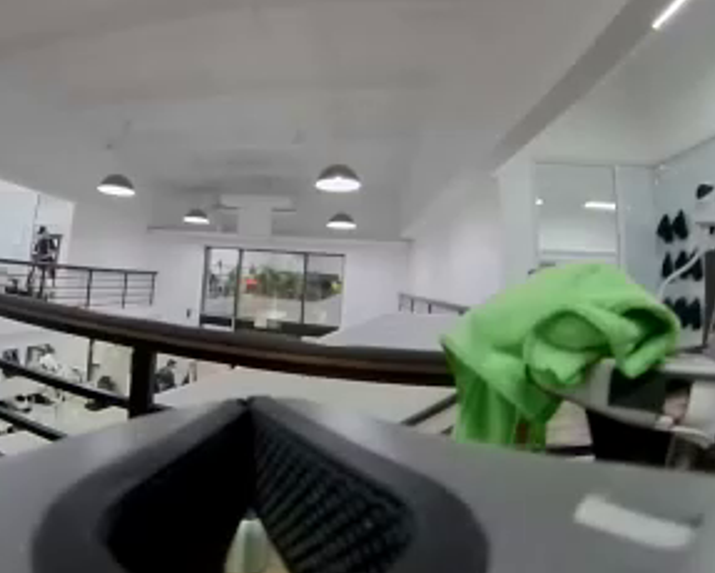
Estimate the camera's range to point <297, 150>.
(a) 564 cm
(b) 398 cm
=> a
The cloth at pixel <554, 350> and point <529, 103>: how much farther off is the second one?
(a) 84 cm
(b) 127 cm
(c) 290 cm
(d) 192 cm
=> d
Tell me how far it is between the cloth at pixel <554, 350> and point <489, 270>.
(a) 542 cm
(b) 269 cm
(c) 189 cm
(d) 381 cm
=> d
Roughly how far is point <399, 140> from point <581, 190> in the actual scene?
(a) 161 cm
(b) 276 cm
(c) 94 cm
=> b
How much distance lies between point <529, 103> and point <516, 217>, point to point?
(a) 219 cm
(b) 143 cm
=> b
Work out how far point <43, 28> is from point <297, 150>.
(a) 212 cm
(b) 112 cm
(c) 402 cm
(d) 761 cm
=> c
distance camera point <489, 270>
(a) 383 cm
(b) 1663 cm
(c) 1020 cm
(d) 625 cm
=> a
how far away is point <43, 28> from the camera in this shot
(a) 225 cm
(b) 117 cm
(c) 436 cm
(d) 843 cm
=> a
